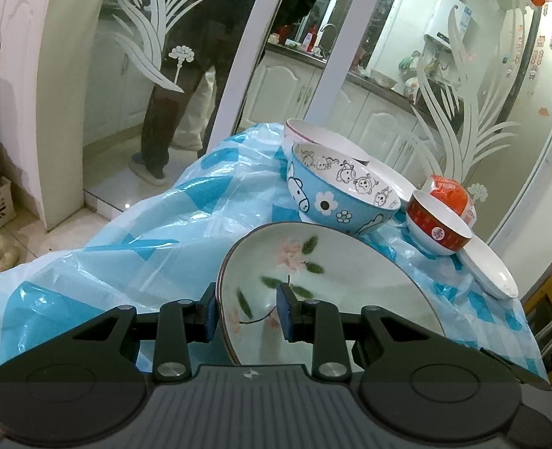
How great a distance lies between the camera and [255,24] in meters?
0.443

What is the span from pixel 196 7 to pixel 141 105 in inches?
12.81

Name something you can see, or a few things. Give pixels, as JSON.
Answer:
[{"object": "blue bowl", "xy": [338, 195]}, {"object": "floral plate", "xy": [328, 280]}]

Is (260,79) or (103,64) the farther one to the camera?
(260,79)

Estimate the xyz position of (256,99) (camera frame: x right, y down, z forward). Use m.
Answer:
(-0.120, -0.831, 1.687)

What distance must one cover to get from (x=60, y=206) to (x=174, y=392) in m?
0.963

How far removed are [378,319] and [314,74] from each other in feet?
5.844

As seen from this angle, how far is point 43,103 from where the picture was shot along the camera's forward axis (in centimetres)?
46.5

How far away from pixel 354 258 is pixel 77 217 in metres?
0.932

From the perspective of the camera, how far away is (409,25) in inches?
15.70

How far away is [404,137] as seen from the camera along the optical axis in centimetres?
53.1

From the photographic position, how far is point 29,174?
57.6cm

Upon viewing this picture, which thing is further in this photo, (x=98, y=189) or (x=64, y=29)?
(x=98, y=189)

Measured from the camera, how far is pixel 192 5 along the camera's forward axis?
45.1cm

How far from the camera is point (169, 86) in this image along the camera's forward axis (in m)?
0.568

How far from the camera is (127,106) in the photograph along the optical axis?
663 millimetres

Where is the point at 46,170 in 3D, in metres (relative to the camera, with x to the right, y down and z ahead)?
(-0.682, -0.160, 0.589)

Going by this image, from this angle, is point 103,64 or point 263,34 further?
point 103,64
